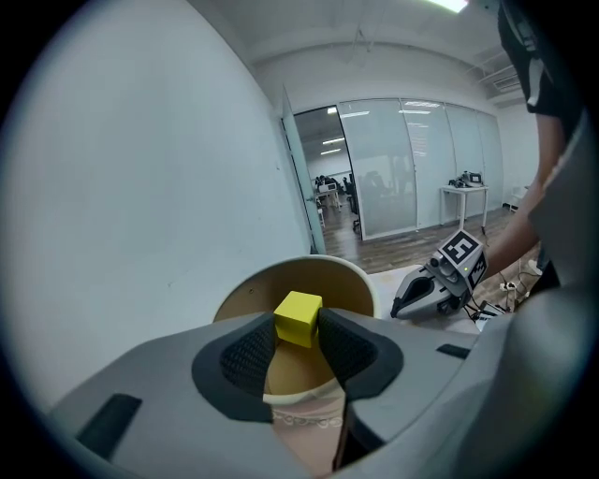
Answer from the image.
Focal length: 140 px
Depth order question: does the point at (x=391, y=328) come after the point at (x=328, y=354) going away from the camera? Write 1 for yes and 0 for no.

0

What is the true 3D distance from the point at (x=390, y=176) to the point at (x=328, y=354)? A rough figure will do.

around 2.8 m

How far into the scene is the point at (x=363, y=177), counting from the camera? A rough figure will do.

around 2.2 m

How far into the scene is the point at (x=390, y=176), counting from the camera? A rough figure will do.

around 2.1 m

Estimate the camera's range to the point at (x=323, y=117). A rough figure will do.

around 2.0 m

